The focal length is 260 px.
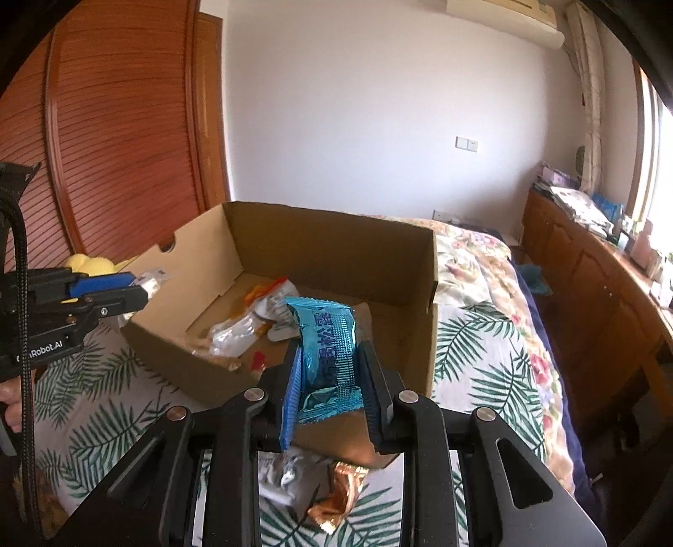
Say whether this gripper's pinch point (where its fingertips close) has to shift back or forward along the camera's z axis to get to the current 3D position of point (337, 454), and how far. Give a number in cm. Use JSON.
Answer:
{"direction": "forward", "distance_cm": 4.6}

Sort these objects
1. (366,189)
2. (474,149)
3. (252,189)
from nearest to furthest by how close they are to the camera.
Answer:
1. (474,149)
2. (366,189)
3. (252,189)

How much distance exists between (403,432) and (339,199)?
6.723 feet

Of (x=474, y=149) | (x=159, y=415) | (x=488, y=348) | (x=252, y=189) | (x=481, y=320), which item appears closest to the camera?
(x=159, y=415)

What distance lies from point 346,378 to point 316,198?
206.5cm

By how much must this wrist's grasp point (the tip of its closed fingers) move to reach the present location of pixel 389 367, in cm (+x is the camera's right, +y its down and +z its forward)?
(6.5, 6.0, 13.8)

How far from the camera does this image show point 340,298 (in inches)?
14.42

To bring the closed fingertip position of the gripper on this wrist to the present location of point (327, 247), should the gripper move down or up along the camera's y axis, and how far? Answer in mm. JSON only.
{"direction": "up", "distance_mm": 78}

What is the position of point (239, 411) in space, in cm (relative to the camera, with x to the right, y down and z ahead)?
(-2.8, 4.0, 6.9)

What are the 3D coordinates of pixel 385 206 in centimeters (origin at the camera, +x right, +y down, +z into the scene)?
(44.1, -56.9, 193.2)

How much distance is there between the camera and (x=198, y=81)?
832 millimetres

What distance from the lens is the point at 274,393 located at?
0.079 meters

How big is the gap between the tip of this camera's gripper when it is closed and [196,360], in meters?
0.086

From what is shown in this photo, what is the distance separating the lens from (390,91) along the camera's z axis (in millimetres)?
1407

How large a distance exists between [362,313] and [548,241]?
65.88 inches

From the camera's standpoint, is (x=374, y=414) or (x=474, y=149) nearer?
(x=374, y=414)

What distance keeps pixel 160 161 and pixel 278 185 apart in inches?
50.91

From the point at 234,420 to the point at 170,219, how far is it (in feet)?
3.835

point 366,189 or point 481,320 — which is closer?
point 481,320

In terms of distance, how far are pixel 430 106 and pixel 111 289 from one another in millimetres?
1931

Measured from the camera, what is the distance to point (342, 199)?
1.995m

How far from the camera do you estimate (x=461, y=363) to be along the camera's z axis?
271 millimetres

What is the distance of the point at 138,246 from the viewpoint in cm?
81.9

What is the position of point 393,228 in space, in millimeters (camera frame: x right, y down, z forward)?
(76, -59, 293)

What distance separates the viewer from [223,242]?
0.365 m

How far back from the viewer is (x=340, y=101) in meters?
1.534
